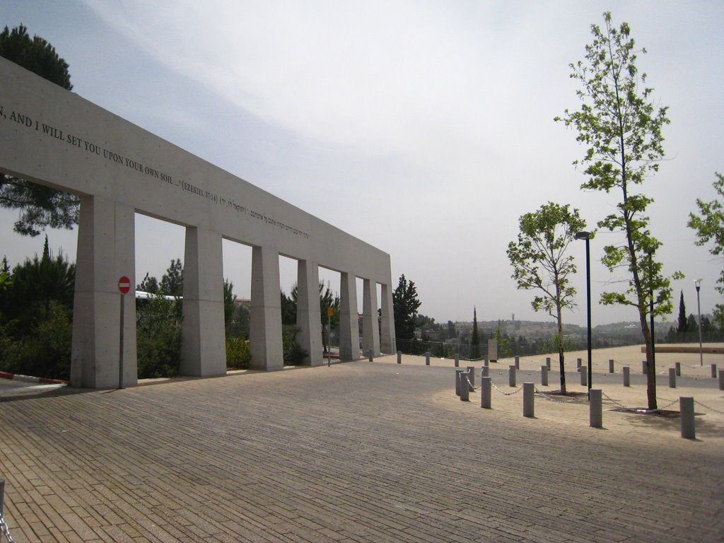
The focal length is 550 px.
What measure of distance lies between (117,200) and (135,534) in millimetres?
12082

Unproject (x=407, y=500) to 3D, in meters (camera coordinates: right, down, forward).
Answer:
(0.48, 2.42, 5.87)

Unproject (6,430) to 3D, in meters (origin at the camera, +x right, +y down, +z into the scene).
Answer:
(-5.20, 2.33, 8.12)

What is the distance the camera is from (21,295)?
72.6 ft

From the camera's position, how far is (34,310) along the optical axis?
2141 centimetres

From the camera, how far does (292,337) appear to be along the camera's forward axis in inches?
1062

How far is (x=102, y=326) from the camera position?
14.0 meters

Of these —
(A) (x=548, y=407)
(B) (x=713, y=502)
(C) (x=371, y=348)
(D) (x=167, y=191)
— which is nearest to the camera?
(B) (x=713, y=502)

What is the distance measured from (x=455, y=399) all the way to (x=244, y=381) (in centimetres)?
664

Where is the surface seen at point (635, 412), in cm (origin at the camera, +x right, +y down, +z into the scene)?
(652, 335, 1320)

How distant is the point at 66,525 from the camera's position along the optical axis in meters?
4.70

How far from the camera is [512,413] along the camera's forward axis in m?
12.6

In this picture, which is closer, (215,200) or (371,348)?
(215,200)

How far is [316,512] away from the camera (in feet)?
17.7

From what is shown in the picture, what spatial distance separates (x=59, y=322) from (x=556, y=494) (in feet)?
48.2

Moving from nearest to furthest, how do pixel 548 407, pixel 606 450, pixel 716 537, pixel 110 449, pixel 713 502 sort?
pixel 716 537 < pixel 713 502 < pixel 110 449 < pixel 606 450 < pixel 548 407

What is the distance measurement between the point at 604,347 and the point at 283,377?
41.3 meters

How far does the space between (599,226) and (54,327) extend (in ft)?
49.3

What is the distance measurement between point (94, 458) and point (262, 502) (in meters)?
2.67

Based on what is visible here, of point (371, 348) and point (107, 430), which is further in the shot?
point (371, 348)

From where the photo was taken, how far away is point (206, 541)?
179 inches

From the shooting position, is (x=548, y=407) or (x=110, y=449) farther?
(x=548, y=407)

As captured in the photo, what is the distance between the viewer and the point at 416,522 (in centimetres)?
520
